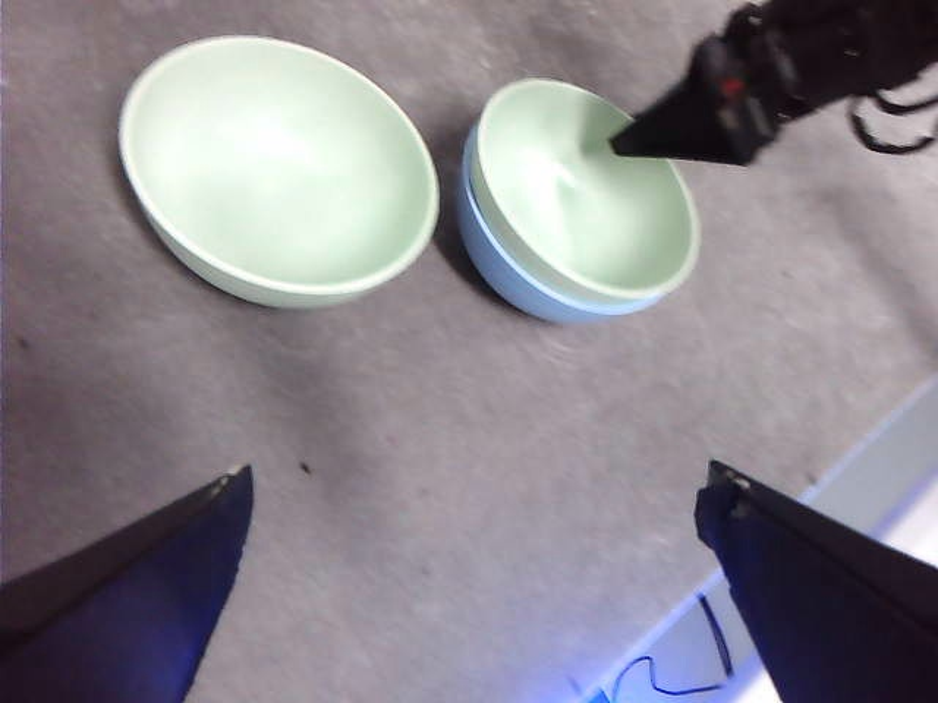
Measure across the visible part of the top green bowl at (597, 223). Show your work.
True span: about 13.8 cm
Edges: (490, 101), (667, 290)
Apparent span = sqrt((667 - 490)^2 + (290 - 101)^2) = 259 px
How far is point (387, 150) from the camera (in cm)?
34.6
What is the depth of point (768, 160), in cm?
57.0
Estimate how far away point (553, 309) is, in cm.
35.7
